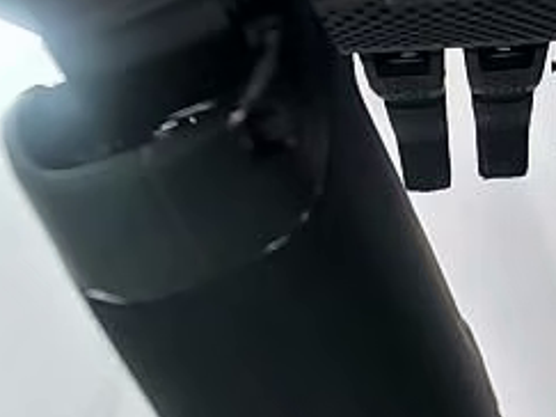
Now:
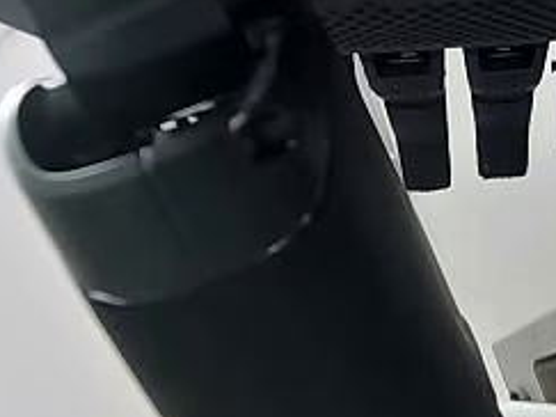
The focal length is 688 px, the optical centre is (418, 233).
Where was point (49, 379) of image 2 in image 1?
hidden
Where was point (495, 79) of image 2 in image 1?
on the gripper
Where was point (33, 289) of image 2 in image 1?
hidden
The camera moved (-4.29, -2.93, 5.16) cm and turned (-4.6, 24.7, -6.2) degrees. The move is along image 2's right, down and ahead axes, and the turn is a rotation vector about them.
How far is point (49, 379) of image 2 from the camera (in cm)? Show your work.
In image 1: hidden, so can't triangulate
Depth by eye ≈ 48.8 cm
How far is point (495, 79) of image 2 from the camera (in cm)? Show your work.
In image 1: it moves with the camera, so can't triangulate
Depth by eye ≈ 14.5 cm
